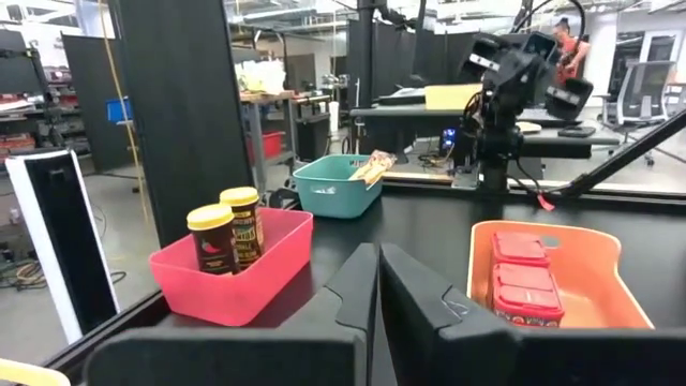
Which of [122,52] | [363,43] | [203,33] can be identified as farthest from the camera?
[203,33]

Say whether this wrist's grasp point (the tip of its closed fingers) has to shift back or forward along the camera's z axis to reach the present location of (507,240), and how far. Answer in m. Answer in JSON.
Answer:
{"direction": "forward", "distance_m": 0.239}

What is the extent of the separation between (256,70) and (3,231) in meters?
2.318

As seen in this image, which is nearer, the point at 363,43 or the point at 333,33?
the point at 363,43

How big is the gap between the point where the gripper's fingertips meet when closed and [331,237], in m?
0.469

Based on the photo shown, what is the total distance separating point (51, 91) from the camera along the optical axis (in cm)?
254.7

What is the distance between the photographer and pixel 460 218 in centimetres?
62.0

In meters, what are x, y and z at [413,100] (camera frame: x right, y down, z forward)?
(0.257, -0.368, 1.327)

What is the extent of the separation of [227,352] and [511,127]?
72.0cm

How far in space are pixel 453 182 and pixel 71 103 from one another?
5.540 m

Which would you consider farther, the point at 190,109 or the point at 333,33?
the point at 333,33

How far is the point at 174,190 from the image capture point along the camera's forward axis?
165.9 centimetres

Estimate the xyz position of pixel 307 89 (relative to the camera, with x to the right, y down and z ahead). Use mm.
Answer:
(-551, -1509, 4902)

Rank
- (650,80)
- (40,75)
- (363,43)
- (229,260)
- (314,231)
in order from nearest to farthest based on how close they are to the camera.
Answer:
(229,260) → (314,231) → (363,43) → (40,75) → (650,80)

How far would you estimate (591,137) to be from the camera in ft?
3.277

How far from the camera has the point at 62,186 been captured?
1064mm

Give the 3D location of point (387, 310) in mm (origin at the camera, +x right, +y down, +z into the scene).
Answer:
(11, 29, 89)

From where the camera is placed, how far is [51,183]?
3.416 ft

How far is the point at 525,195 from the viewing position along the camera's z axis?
27.61 inches

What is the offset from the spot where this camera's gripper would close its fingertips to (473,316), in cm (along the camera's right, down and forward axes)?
(1.3, 0.2, -4.8)

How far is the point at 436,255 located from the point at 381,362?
219 mm

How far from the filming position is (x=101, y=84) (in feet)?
14.521

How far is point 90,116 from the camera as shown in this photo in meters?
4.476

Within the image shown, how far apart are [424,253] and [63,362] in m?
0.424

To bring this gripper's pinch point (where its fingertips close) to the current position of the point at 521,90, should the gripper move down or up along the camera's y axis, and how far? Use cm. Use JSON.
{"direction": "up", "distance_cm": 18.2}

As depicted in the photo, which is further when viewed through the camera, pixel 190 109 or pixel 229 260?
pixel 190 109

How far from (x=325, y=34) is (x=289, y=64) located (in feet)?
2.500
